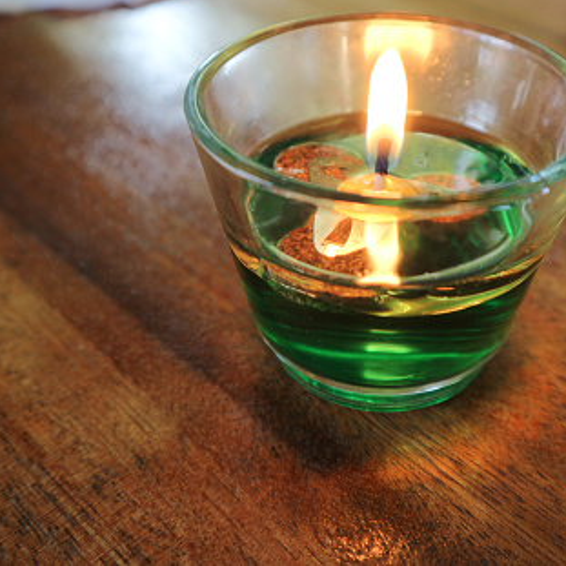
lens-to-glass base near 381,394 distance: 0.23 meters
